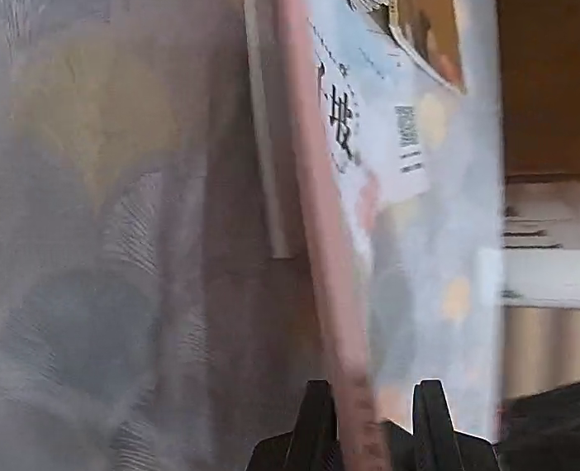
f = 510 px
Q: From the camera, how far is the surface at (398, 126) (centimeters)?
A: 29.2 cm.
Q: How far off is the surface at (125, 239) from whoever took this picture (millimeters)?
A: 145 mm.
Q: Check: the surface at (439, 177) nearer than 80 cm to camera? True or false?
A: True.
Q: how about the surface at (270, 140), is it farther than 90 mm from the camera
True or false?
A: True.
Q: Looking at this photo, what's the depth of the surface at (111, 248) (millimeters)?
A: 141 mm.
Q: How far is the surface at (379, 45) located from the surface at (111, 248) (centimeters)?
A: 19.5 cm.
